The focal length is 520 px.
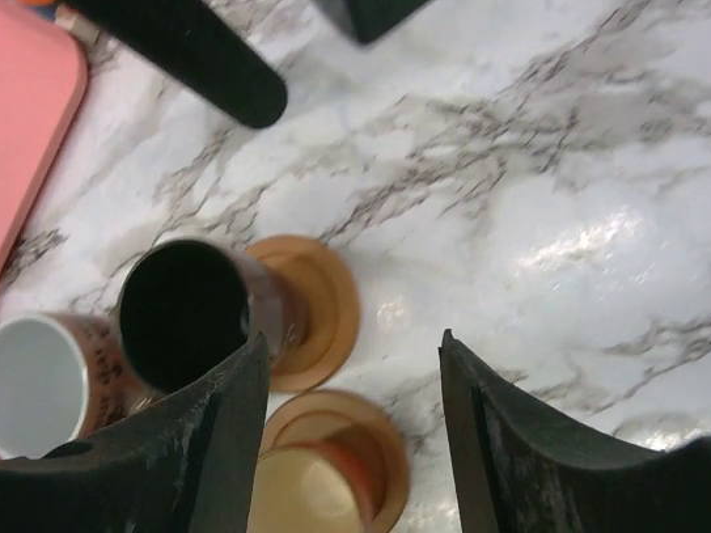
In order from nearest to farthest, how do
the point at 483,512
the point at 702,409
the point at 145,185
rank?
the point at 483,512 < the point at 702,409 < the point at 145,185

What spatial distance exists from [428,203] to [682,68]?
0.142 m

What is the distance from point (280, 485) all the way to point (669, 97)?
0.265 m

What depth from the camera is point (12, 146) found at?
0.372m

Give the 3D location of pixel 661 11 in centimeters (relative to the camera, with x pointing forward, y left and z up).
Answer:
(25.5, -15.5, 12.9)

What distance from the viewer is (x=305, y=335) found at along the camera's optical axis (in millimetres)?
288

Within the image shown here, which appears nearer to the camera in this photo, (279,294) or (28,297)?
(279,294)

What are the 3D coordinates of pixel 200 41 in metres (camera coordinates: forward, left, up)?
(0.233, 0.068, 0.100)

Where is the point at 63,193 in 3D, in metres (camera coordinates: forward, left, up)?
(0.359, 0.200, 0.050)

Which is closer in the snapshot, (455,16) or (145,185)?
(455,16)

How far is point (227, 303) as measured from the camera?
280 millimetres

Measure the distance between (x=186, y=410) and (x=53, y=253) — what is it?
31.8 centimetres

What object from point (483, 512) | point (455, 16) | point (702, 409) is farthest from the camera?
point (455, 16)

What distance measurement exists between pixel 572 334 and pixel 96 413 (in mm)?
228

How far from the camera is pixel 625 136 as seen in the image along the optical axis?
0.255m

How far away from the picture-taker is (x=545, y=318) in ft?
0.847

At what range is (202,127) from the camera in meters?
0.330

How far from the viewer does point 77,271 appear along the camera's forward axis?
1.145 ft

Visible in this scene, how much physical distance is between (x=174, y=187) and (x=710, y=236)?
30.2 centimetres

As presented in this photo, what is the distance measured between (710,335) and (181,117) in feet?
1.063

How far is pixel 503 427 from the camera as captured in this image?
0.081 meters

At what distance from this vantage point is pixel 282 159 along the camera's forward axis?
311 millimetres
